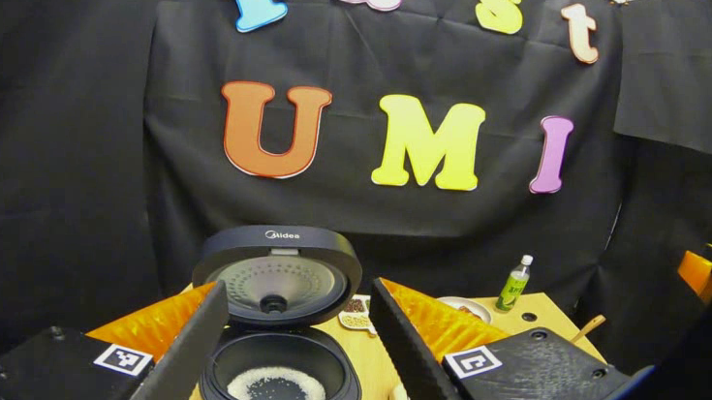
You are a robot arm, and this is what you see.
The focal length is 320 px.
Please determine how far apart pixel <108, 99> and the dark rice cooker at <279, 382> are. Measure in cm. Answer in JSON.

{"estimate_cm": 86.9}

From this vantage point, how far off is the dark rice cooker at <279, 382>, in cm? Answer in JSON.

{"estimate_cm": 42.4}

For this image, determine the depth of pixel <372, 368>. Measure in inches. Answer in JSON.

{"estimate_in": 21.8}

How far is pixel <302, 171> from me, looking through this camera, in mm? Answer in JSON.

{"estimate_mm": 876}

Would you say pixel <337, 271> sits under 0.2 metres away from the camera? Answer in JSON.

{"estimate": false}

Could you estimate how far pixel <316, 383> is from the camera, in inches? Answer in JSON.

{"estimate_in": 17.2}

